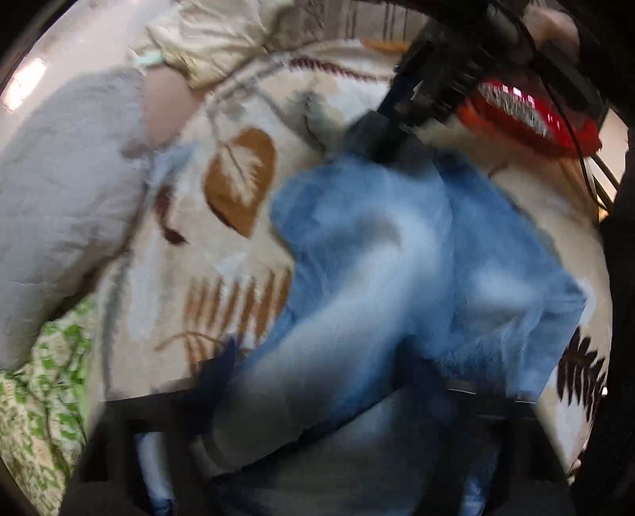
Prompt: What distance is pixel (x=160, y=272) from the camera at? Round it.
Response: About 9 in.

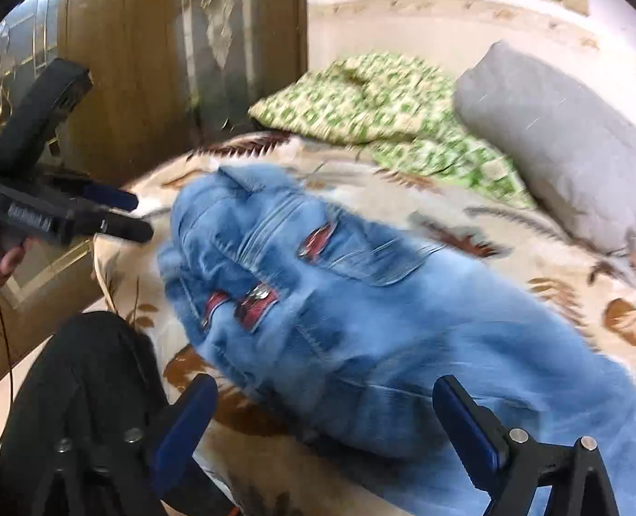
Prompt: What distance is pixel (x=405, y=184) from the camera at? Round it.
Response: About 18 in.

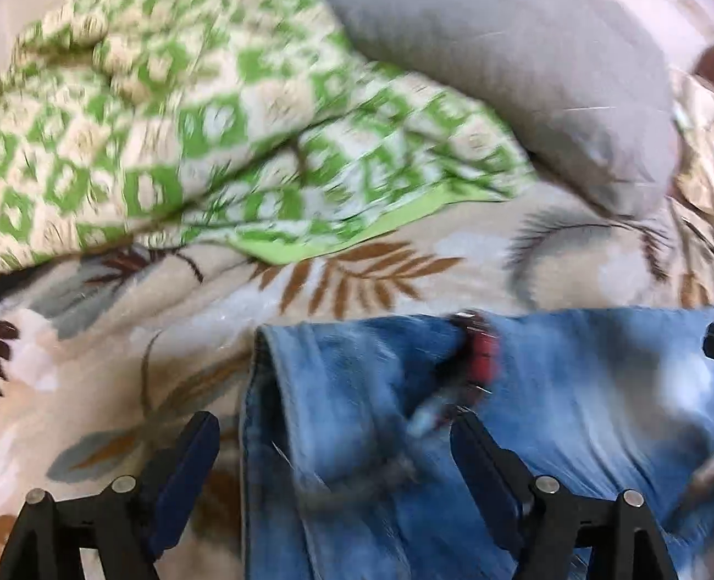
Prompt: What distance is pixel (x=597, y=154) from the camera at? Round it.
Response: About 11 in.

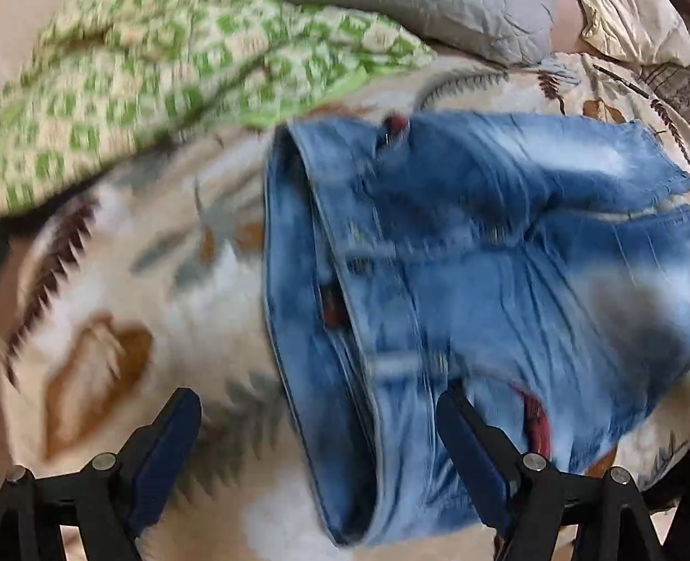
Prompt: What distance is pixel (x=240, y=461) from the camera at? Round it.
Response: About 8 in.

